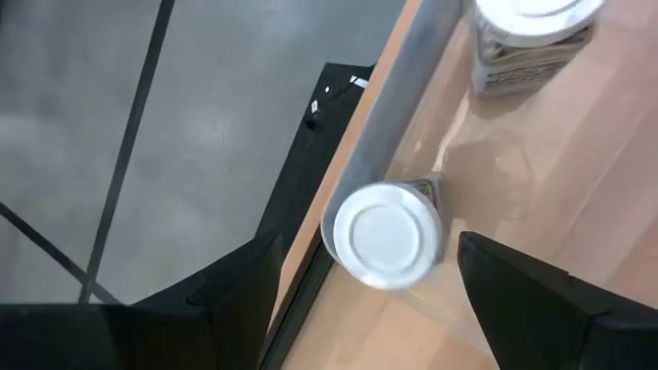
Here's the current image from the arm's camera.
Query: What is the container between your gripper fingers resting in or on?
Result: It is in what looks like an open drawer with a light wood-coloured bottom.
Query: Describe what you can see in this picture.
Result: Two black gripper fingers reach toward a white-lidded jar in what looks like an open wooden drawer, with another similar jar further up and a grey tiled floor to the left.
Query: How far away does the white-capped jar located at (386, 235) sit from the point where this was shot? [centimetres] Round it. Reply in plain English.
Result: I'd estimate 13 centimetres.
Query: Straight-line distance, the white-capped jar located at (386, 235) to the spot at pixel (156, 228)? [centimetres] Round it. Reply in plain English.
Result: Around 153 centimetres, point to point.
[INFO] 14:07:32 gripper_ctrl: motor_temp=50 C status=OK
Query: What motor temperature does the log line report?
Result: The log line reports a motor temperature of 50 C.
Query: The spot at pixel (316, 280) — depth? [centimetres] Round it. Reply in plain English.
Result: Somewhere near 26 centimetres.
Query: Can you measure the spot at pixel (409, 23) to the spot at pixel (284, 94)? [centimetres] Round it. Reply in plain English.
Result: Close to 101 centimetres.
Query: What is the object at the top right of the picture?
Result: It is a clear jar with a white lid and a printed label.
